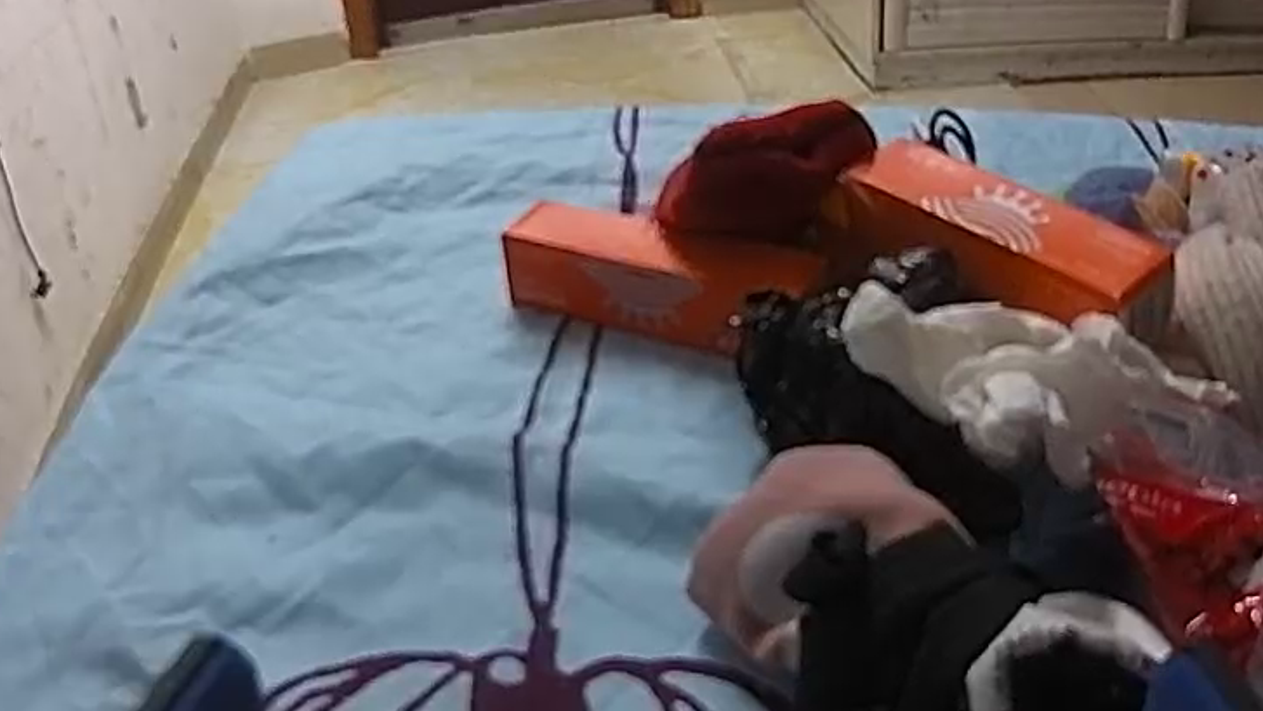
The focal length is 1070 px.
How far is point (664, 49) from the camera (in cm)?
250.4
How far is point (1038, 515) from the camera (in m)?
0.184
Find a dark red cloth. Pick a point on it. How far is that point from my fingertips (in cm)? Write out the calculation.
Where the fingertips would meet: at (696, 645), depth ≈ 13.1 cm
Dark red cloth: at (772, 166), depth ≈ 27.4 cm
Ahead = object depth - fingertip depth = 27.4 - 13.1 = 14.3 cm
Right of the fingertips ≈ 1.9 cm
Down from the fingertips ≈ -8.7 cm
Straight-line distance = sqrt(ahead^2 + right^2 + down^2) = sqrt(14.3^2 + 1.9^2 + (-8.7)^2) = 16.8 cm
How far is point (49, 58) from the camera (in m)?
1.393
